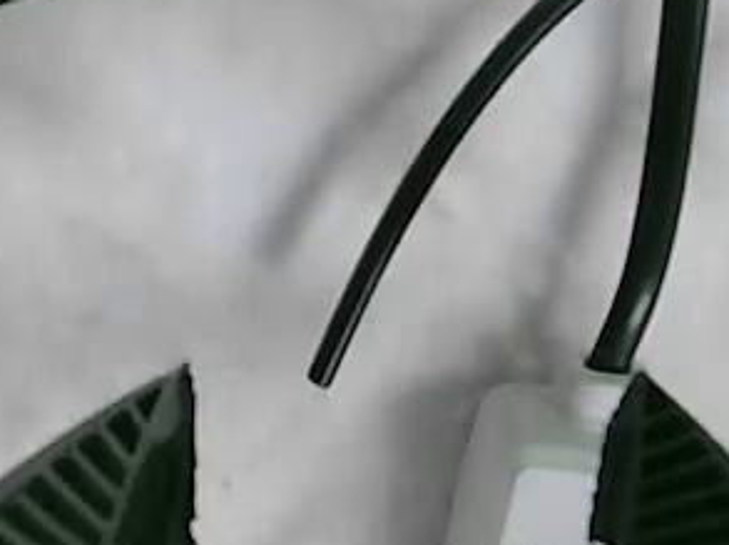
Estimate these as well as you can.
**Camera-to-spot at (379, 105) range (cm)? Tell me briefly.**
It's roughly 14 cm from the lens.

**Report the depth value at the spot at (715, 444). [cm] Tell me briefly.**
Somewhere near 11 cm.

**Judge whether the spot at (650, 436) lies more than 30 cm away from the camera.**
No

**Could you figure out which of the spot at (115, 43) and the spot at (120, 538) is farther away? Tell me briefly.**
the spot at (115, 43)

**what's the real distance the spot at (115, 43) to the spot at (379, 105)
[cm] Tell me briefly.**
About 3 cm apart.

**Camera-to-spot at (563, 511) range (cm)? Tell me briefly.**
15 cm.

